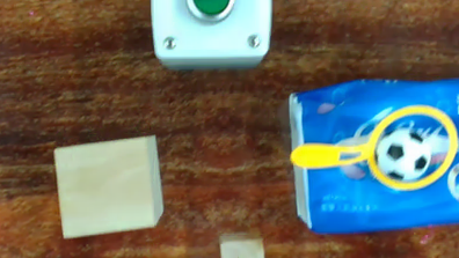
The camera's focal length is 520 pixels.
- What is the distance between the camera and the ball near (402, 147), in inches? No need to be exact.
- Approximately 14 inches.
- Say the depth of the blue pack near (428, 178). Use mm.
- Roughly 364 millimetres from the viewpoint.
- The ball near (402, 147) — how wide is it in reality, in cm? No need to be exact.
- Around 4 centimetres, I'd say.
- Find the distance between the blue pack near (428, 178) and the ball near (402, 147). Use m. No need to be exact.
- The distance is about 0.03 metres.
